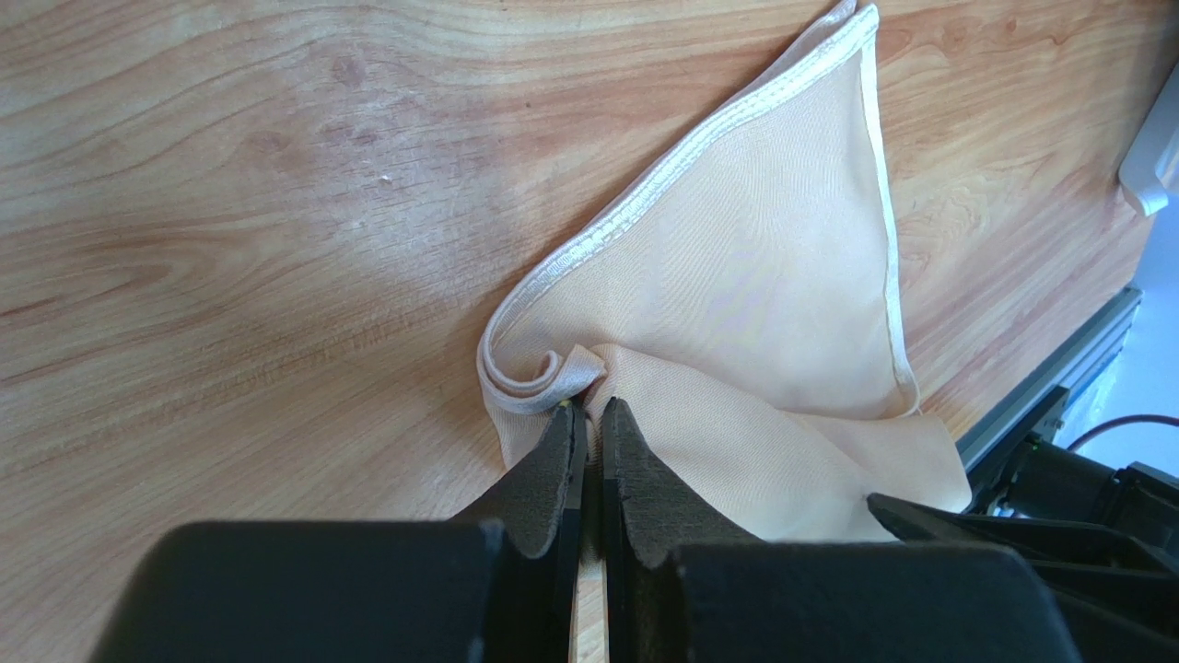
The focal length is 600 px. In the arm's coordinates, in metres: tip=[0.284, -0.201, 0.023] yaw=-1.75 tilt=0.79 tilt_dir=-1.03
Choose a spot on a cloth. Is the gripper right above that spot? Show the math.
Cloth: at (710, 311)
Going straight down, the gripper lands at: (557, 388)
Error right in the image ≈ 0.058 m
Error up in the image ≈ 0.011 m
Image right, in the arm's axes = (cos(yaw), sin(yaw)) = (cos(-1.75), sin(-1.75)) = (-0.178, -0.984)
Image up, in the arm's axes = (-sin(yaw), cos(yaw)) = (0.984, -0.178)
Move = error right × image right + error up × image up = 0.058 × (-0.178, -0.984) + 0.011 × (0.984, -0.178) = (0.000, -0.059) m
Goal = tip + move = (0.284, -0.201) + (0.000, -0.059) = (0.284, -0.260) m
Length of the move = √(0.000² + (-0.059)²) = 0.059 m
Lined up (within 0.02 m)? 0.059 ≥ 0.02, so no
